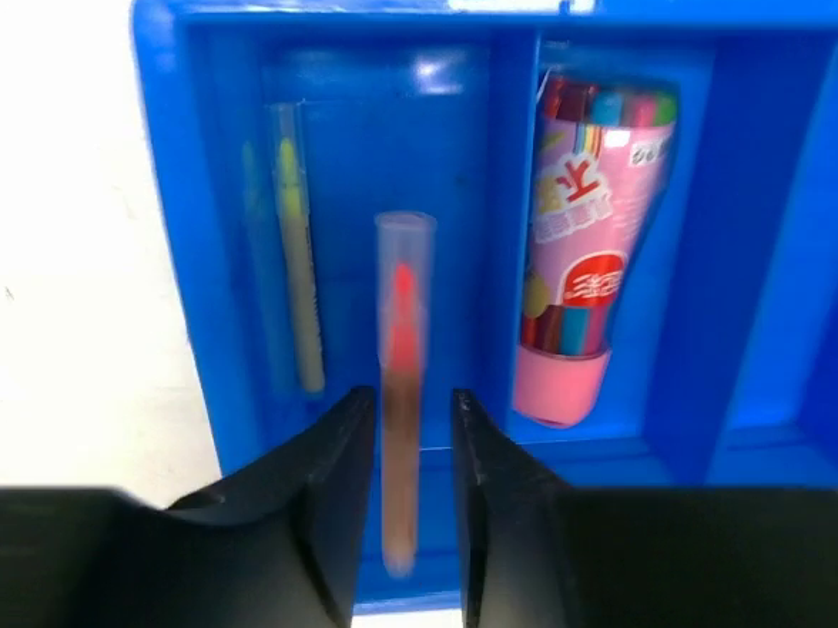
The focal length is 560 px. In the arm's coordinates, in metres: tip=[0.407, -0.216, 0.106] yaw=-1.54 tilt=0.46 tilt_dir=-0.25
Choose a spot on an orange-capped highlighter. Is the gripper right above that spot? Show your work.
Orange-capped highlighter: pixel (399, 470)
Where the gripper would land: (410, 396)
Gap right in the picture ≈ -0.004 m
Gap up in the picture ≈ -0.024 m
Picture right, in the arm's axes = (cos(yaw), sin(yaw)) = (cos(-1.54), sin(-1.54)) = (0.031, -1.000)
Picture up, in the arm's axes = (-sin(yaw), cos(yaw)) = (1.000, 0.031)
Move = gap right × picture right + gap up × picture up = -0.004 × (0.031, -1.000) + (-0.024) × (1.000, 0.031) = (-0.024, 0.003) m
Target = tip + move = (0.407, -0.216) + (-0.024, 0.003) = (0.383, -0.213) m
Length of the move = √((-0.024)² + 0.003²) = 0.024 m
Lined up (within 0.02 m)? 0.024 ≥ 0.02, so no
